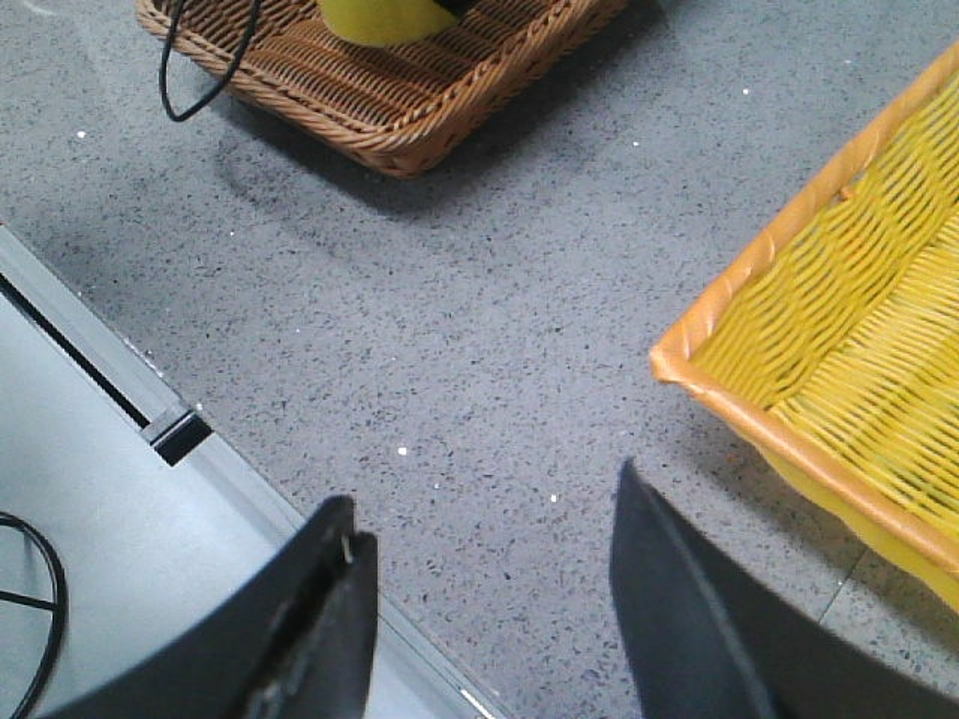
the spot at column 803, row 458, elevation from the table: 3.3 in
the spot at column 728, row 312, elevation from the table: 3.0 in
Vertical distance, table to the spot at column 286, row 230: 0.0 in
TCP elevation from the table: 7.6 in
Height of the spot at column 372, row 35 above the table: 2.0 in
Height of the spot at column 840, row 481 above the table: 3.3 in
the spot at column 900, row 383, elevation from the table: 0.6 in
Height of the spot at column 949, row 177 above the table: 0.9 in
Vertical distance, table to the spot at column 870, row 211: 1.8 in
